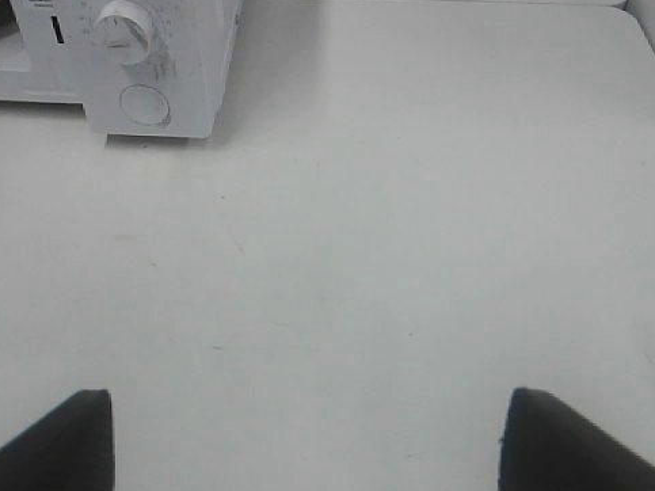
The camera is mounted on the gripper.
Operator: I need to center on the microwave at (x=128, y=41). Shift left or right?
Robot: Left.
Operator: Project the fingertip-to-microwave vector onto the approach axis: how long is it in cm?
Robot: 36.1 cm.
